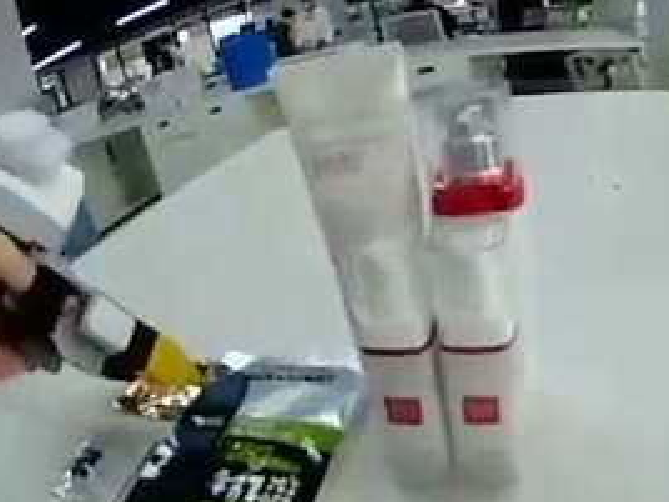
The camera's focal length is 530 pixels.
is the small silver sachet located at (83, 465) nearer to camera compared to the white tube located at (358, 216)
No.
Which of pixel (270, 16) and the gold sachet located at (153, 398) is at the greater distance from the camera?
Pixel (270, 16).
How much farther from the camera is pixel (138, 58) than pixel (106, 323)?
~188.0 inches.
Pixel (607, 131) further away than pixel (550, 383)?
Yes.
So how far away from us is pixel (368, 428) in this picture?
~10.5 inches.
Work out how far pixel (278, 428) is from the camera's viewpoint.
~11.0 inches.
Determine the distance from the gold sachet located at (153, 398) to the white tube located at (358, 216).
~8.4 inches.
